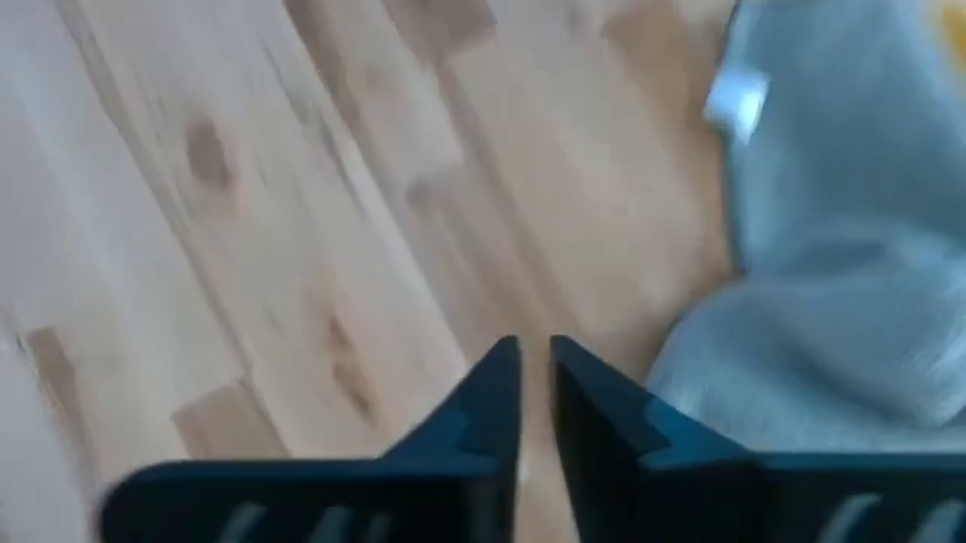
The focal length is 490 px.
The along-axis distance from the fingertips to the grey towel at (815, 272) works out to 10.5 cm.
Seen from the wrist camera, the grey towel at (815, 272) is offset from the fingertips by 13.3 cm right.
